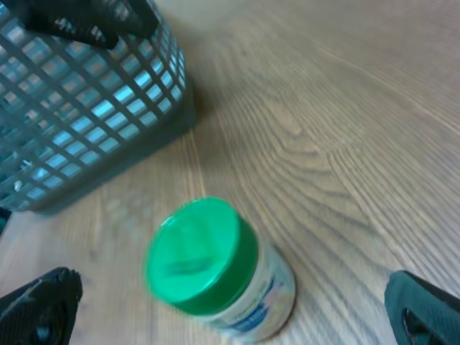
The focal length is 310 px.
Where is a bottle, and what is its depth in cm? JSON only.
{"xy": [218, 272], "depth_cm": 15.9}
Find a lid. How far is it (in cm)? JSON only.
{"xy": [200, 262], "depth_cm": 16.9}
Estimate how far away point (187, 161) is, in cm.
39.9
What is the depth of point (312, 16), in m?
0.48
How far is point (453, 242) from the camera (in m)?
0.19
